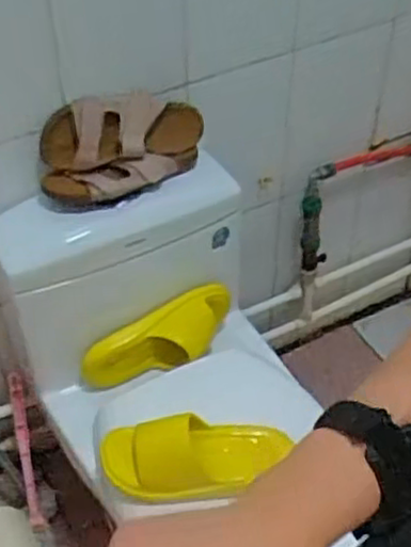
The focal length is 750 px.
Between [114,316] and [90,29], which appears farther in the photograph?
[114,316]

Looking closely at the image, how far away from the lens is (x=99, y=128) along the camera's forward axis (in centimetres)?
108.8

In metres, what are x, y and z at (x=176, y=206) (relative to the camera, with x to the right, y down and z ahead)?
(-0.044, -0.099, 1.125)

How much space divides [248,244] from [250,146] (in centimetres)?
20.6

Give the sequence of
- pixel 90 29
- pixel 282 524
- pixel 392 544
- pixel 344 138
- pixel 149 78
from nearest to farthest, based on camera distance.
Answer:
1. pixel 282 524
2. pixel 392 544
3. pixel 90 29
4. pixel 149 78
5. pixel 344 138

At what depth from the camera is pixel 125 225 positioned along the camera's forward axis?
1093 millimetres

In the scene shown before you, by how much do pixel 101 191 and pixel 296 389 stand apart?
1.506 feet

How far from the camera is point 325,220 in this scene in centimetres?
148.1

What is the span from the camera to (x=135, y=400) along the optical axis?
117.5 centimetres

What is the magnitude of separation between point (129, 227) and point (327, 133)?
1.567ft

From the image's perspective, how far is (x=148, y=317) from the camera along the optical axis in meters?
1.173

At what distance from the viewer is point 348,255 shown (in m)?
1.594

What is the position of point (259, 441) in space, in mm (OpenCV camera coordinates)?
(77, 238, 1045)

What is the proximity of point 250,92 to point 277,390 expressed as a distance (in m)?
0.484

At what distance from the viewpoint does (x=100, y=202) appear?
108.7 centimetres

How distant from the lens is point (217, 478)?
0.998 metres

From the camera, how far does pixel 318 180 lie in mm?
1426

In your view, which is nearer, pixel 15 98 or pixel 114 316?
pixel 15 98

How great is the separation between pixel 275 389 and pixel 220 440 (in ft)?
0.720

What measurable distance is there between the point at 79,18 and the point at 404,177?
82.3 cm

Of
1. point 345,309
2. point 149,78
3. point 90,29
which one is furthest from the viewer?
point 345,309

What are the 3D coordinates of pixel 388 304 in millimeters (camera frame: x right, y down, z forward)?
(424, 74, 1775)

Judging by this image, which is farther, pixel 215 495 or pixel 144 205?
pixel 144 205
